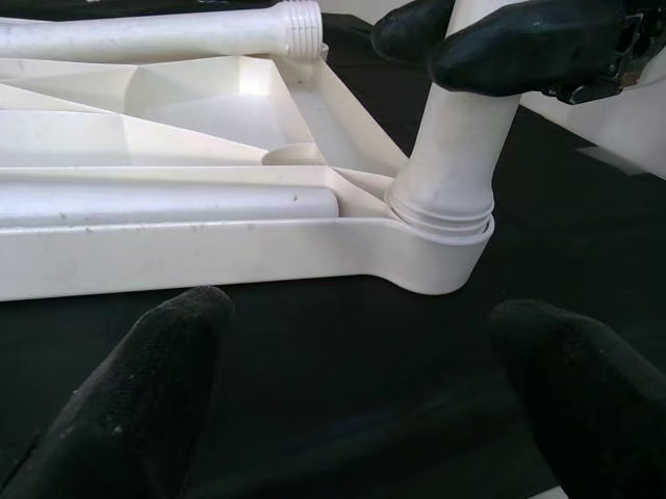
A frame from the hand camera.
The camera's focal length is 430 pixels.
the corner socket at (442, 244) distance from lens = 201 millimetres
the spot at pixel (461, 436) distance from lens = 174 millimetres
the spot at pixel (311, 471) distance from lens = 154 millimetres
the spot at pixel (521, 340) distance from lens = 86 millimetres
